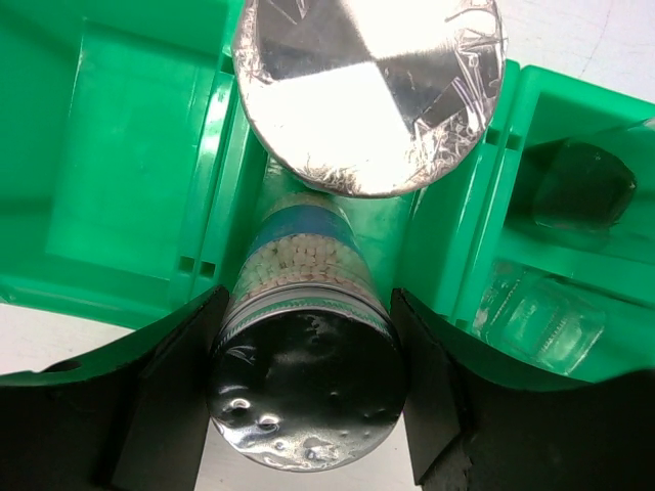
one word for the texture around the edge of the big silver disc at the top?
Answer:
wrinkled
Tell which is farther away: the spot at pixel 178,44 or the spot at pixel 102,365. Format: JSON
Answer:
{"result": "spot at pixel 178,44"}
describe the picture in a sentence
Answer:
Black gripper fingers hold a clear container of small whitish pellets with a shiny lid over green plastic bins, with a round silver-topped object above it and a dark item and a clear one in the right-hand bin.
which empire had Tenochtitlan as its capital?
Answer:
the Aztec Empire
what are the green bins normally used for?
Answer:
storing or sorting small items
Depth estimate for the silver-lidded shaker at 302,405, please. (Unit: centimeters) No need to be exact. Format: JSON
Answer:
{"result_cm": 10}
